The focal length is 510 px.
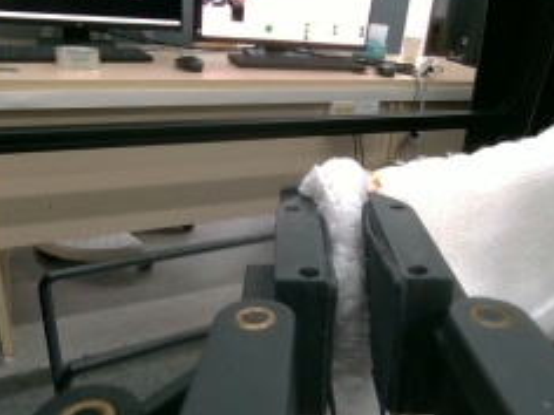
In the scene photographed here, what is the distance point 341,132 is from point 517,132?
578 millimetres

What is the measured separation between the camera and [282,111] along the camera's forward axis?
55.76 inches

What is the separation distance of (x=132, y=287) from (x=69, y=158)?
600 mm

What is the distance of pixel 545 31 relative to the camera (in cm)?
128.4

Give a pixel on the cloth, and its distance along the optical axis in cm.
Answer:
[541, 219], 12.3 cm

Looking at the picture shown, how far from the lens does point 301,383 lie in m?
0.08

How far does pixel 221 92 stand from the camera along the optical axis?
4.272 feet

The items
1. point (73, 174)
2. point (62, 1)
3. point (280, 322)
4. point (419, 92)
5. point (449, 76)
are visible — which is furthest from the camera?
point (449, 76)

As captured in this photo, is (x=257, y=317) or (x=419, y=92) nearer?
(x=257, y=317)

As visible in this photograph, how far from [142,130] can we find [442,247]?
0.89 meters

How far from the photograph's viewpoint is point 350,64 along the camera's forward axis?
1.66 m

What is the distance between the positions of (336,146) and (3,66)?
3.028 feet

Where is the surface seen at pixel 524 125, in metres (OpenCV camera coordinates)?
(0.678, -0.225, 1.376)

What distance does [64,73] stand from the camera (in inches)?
47.31

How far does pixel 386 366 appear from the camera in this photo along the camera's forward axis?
0.08 metres

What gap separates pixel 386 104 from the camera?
1570 mm

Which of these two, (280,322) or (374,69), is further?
(374,69)

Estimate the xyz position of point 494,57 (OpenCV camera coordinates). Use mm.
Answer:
(573, -396, 1327)
